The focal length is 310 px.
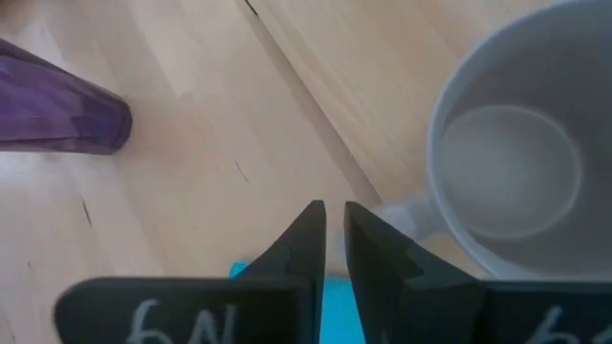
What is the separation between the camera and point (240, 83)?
28.3 centimetres

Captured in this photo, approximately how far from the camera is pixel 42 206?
1.090 feet

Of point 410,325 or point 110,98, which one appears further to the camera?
point 110,98

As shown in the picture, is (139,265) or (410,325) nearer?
(410,325)

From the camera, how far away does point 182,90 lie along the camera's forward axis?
0.980 ft

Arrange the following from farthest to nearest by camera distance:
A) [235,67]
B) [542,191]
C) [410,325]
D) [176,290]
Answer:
[235,67]
[542,191]
[410,325]
[176,290]

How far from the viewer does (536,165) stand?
0.189 metres

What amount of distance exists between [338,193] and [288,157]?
53 mm

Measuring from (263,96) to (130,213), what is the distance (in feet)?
0.575

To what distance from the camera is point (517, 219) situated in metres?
0.191

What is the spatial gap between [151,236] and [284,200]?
139 mm

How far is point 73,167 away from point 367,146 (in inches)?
12.30

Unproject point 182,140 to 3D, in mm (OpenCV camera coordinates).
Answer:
(-117, -29, 295)

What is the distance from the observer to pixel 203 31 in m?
0.298

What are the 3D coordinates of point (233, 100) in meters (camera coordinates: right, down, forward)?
(-0.065, -0.065, 0.284)

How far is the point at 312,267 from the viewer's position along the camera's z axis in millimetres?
64

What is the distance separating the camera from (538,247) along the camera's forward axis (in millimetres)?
174

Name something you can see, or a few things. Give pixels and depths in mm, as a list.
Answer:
- grey mug (513, 172): 192 mm
